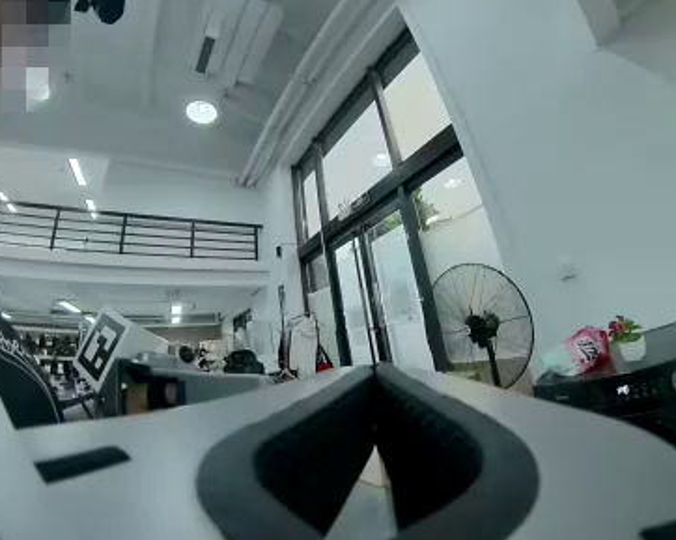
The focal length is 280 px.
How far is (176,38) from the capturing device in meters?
2.847

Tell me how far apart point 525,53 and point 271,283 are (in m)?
4.757

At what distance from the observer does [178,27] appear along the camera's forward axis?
270.1cm

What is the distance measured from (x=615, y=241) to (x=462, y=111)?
1454mm

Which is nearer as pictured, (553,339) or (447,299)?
(553,339)

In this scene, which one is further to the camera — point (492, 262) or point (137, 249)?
point (137, 249)

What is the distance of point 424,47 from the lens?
209.9 cm

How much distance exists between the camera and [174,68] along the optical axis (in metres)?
3.277

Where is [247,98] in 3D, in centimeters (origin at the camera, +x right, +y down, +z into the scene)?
(-156.5, -276.2, 407.4)

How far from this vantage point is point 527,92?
1.389 m

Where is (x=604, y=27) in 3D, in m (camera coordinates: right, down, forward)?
(1.482, -1.339, 0.806)

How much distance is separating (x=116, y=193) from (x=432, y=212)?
198.94 inches

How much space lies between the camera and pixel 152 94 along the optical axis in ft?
11.788

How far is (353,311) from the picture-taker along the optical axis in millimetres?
3539

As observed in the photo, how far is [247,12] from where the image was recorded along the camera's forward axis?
2.690 m

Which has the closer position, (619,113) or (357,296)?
(619,113)

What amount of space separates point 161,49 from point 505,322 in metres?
5.104
